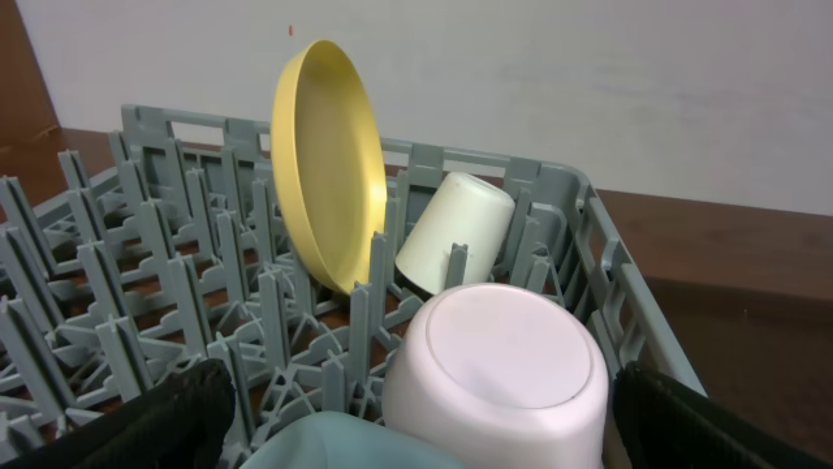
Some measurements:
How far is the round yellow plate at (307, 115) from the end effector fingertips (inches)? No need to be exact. 10
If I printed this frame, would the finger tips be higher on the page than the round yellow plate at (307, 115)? no
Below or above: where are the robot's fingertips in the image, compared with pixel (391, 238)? below
